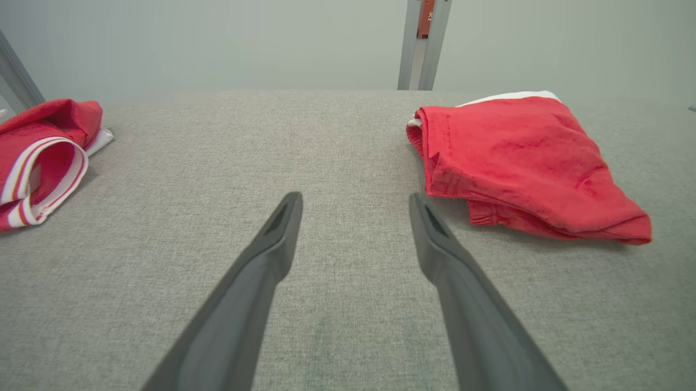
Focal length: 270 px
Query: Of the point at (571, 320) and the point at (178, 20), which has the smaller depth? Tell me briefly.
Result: Going with the point at (571, 320).
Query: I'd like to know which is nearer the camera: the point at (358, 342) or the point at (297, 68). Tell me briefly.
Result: the point at (358, 342)
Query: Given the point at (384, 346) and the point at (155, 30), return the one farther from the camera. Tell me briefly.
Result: The point at (155, 30) is the farther one.
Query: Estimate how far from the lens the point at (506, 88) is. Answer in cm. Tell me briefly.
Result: 72.0 cm or so.
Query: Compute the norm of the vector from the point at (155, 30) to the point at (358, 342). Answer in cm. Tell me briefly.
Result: approx 78.6 cm
